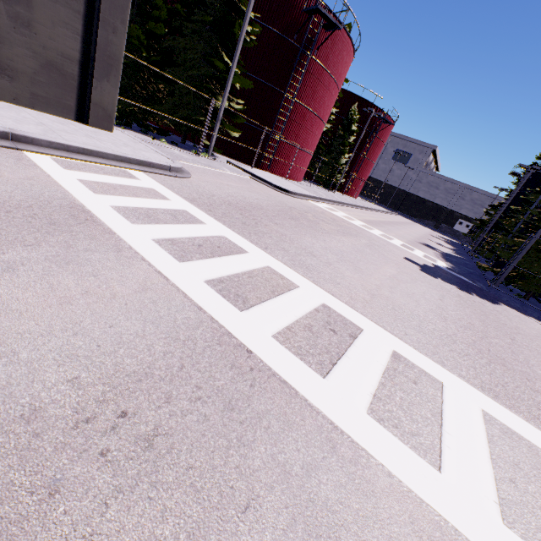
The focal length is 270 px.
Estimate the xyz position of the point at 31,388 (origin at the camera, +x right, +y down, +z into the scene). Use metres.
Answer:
(-1.75, 0.86, 1.98)

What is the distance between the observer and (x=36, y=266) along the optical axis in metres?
3.10

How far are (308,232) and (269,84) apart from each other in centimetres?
1689

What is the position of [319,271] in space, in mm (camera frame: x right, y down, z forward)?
(1190, 31, 6625)

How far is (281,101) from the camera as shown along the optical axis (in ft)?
71.4

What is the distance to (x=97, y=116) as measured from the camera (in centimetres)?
1036

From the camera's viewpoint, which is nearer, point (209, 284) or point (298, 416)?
point (298, 416)

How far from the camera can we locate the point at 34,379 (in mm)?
2039

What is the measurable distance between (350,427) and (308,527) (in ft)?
3.54

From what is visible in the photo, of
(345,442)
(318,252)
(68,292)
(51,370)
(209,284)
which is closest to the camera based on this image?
(51,370)

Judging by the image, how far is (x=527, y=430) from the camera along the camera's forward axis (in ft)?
13.1

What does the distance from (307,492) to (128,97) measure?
19.1 m

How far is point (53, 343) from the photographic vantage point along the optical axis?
7.73ft

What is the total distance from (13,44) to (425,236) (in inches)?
1388

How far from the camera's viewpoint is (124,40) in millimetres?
9805

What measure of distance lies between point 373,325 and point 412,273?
21.9 ft

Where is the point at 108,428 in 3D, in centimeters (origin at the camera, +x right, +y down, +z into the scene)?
(-117, 114, 195)

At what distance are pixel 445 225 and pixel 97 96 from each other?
70600mm

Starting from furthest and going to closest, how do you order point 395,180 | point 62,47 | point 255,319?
point 395,180 → point 62,47 → point 255,319

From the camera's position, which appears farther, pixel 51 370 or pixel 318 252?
pixel 318 252

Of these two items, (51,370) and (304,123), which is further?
(304,123)

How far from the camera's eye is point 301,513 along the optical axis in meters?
1.94

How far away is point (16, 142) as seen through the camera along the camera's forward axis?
627 cm
